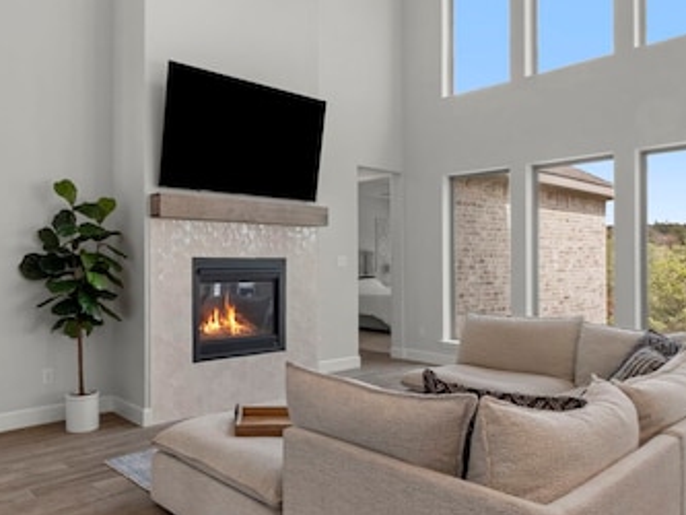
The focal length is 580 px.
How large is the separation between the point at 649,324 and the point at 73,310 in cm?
494

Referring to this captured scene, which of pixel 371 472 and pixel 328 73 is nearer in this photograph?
pixel 371 472

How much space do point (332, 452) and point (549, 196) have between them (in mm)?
5043

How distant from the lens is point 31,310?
4.16 metres

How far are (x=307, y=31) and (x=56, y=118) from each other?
2458mm

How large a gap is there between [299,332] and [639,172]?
339 centimetres

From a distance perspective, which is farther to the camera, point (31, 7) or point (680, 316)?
point (680, 316)

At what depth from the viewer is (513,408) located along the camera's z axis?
171 cm

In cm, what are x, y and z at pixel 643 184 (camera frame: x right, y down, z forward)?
(267, -67, 566)

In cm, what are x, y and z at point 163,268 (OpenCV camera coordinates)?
(-138, 9, 432)

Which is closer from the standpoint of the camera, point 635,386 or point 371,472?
point 371,472

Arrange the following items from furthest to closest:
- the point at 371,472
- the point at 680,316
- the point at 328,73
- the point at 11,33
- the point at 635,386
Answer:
the point at 328,73 > the point at 680,316 > the point at 11,33 > the point at 635,386 > the point at 371,472

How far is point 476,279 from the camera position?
22.6ft

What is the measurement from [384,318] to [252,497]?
7020 millimetres

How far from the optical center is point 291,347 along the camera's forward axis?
526cm

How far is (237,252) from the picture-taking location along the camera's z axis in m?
4.83

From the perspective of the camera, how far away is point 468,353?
473 centimetres

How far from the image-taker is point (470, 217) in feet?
22.8

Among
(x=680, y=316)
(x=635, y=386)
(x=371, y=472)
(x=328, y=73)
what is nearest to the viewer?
(x=371, y=472)

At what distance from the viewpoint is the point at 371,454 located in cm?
191

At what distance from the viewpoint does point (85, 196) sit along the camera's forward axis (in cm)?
447

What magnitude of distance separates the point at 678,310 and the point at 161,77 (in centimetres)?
481

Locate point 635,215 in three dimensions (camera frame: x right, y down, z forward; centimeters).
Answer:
(259, -38, 563)
